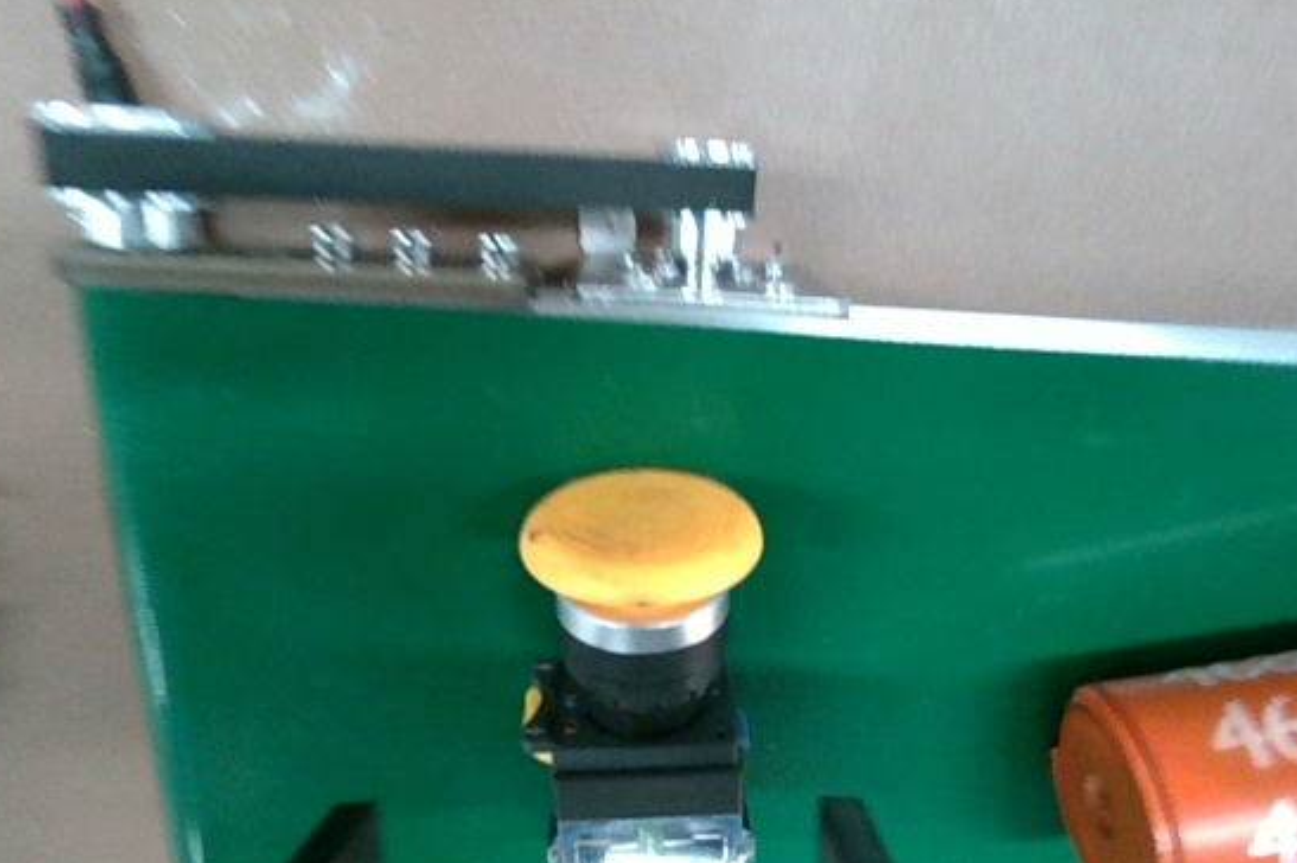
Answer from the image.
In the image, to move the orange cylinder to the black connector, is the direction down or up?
up
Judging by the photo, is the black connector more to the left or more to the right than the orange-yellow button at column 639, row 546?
left
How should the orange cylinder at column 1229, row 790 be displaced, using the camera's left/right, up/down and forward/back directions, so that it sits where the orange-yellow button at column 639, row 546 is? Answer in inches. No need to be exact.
4 left, 2 up and 0 back
